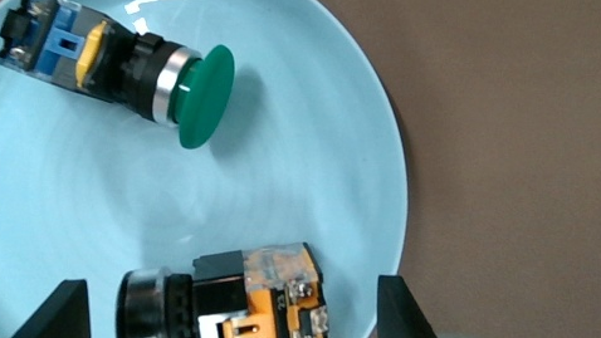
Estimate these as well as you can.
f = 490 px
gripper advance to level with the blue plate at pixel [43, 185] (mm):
35
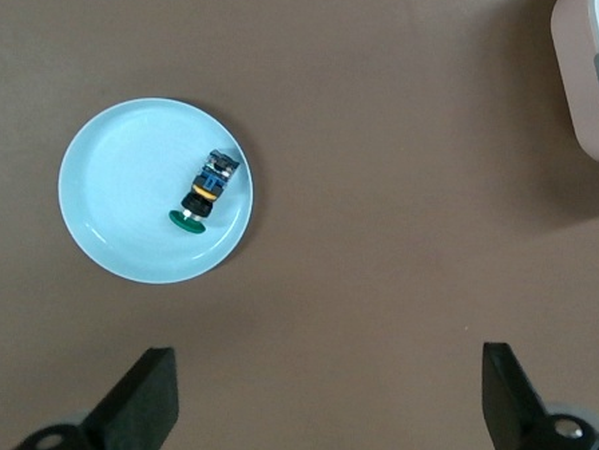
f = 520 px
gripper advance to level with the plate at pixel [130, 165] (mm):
355
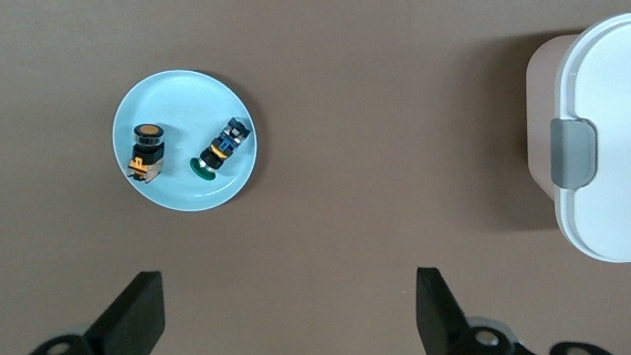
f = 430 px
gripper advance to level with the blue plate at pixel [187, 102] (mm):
386
